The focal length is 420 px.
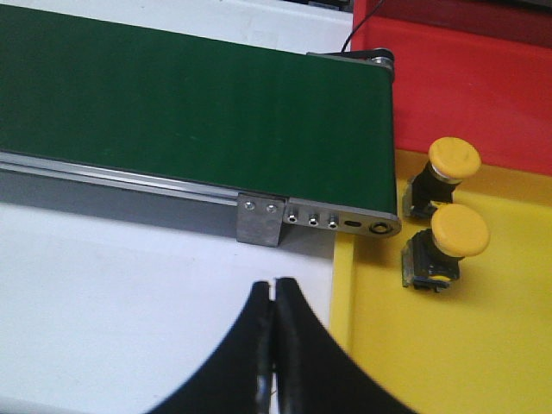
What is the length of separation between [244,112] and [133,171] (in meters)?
0.094

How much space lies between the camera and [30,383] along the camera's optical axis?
0.277 m

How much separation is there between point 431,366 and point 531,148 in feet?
0.840

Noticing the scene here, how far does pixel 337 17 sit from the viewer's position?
0.520m

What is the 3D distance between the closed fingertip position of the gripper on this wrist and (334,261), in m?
0.200

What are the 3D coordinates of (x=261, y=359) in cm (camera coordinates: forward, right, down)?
(7.7, -0.2, 2.9)

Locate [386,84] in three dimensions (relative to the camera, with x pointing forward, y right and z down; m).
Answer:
(0.357, 0.095, -0.094)

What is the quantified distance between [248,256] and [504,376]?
0.203 metres

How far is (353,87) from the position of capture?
35.1cm

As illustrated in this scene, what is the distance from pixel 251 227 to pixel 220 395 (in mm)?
253

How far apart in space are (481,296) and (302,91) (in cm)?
21.4

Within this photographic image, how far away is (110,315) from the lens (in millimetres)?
304

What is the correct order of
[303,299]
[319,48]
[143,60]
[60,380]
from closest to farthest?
[303,299]
[60,380]
[143,60]
[319,48]

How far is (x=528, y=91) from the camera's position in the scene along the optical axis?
0.476 m

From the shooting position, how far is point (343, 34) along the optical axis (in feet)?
1.656

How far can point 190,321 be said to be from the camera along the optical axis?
0.307m

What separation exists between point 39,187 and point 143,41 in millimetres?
148

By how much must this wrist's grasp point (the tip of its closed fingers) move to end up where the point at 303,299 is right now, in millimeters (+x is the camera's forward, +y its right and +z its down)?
(-16, 4, -8)

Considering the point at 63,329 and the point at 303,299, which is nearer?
the point at 303,299

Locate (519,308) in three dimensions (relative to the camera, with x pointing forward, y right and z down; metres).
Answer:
(0.332, 0.191, 0.086)

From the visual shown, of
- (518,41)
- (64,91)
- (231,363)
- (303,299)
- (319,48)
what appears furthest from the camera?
(518,41)

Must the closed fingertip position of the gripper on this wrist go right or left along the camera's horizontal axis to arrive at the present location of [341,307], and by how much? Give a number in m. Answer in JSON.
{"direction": "right", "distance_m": 0.044}

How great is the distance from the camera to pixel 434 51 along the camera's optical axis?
499 mm

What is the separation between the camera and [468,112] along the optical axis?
449 mm

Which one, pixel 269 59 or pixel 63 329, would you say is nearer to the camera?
pixel 63 329

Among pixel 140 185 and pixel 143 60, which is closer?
pixel 140 185

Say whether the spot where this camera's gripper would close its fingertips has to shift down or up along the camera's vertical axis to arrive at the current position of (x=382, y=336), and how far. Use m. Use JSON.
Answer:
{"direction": "down", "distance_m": 0.070}
